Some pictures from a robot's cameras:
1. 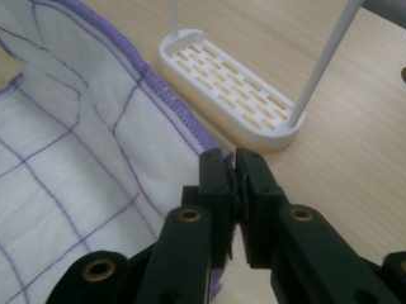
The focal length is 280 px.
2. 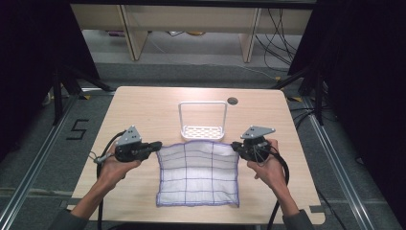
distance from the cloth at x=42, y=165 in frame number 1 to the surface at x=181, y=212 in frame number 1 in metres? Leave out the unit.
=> 0.204
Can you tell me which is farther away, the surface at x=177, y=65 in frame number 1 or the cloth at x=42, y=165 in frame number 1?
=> surface at x=177, y=65 in frame number 1
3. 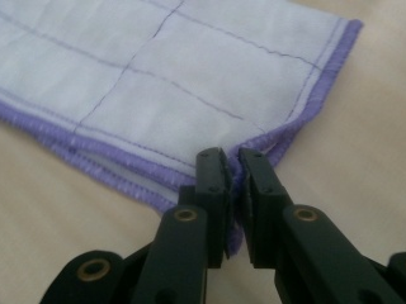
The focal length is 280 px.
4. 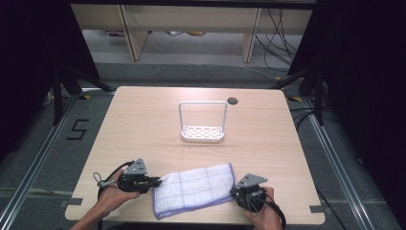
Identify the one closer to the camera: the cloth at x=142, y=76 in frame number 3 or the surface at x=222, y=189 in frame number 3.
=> surface at x=222, y=189 in frame number 3
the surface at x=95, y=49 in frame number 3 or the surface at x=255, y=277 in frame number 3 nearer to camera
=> surface at x=255, y=277 in frame number 3
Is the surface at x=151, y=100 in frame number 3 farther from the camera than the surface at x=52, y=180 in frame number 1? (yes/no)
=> no
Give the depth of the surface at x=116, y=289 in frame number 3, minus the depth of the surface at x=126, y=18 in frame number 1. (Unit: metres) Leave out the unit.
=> -0.291
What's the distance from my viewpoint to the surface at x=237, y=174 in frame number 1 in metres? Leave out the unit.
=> 0.097
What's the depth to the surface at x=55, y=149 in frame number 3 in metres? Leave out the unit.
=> 0.151
